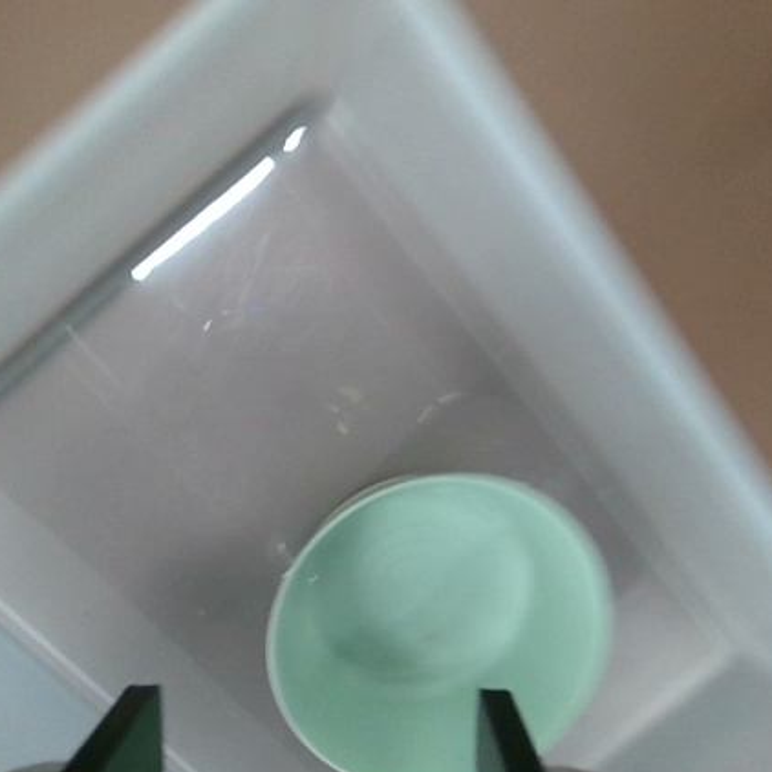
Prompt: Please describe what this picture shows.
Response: The picture shows a pale green bowl resting inside a light grey or white plastic bin on a brown surface, with the dark tips of a gripper visible at the lower edge.

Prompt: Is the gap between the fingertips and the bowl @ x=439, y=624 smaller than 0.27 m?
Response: Yes

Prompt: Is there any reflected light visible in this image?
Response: Yes, there is.

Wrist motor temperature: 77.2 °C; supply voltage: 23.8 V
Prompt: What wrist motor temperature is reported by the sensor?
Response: 77.2 °C

